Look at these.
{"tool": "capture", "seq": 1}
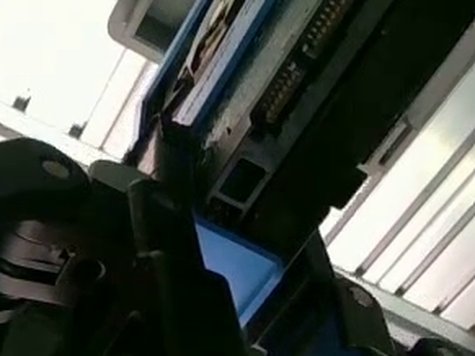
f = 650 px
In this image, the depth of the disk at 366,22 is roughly 11.8 cm.
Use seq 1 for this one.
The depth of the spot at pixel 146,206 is 11.3 cm.
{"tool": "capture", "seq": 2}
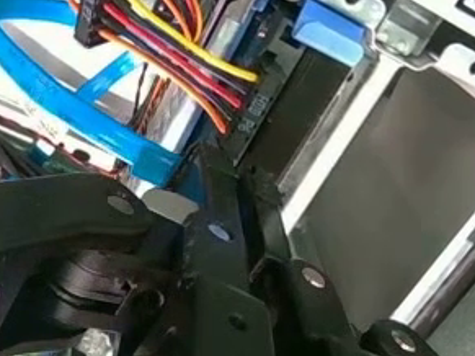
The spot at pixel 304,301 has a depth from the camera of 12.0 cm.
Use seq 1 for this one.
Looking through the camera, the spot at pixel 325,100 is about 12.3 cm away.
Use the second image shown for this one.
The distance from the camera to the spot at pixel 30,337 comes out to 10.6 cm.
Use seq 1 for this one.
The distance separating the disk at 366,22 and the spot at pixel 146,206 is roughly 5.1 cm.
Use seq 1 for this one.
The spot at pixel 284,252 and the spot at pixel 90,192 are 4.2 cm apart.
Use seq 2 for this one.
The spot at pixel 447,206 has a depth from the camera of 21.9 cm.
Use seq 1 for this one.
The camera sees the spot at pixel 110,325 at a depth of 9.9 cm.
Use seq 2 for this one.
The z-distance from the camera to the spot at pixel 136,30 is 16.3 cm.
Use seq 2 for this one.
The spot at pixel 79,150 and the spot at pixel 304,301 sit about 17.8 cm from each other.
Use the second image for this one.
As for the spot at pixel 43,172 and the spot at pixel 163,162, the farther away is the spot at pixel 43,172.
